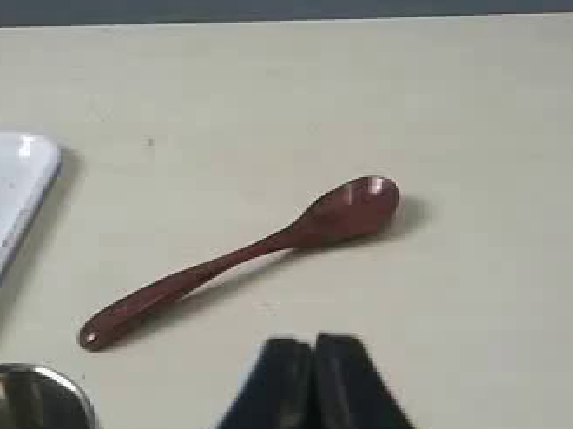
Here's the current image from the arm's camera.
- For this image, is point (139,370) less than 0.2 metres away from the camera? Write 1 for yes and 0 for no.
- 0
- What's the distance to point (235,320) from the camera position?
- 0.407 metres, roughly.
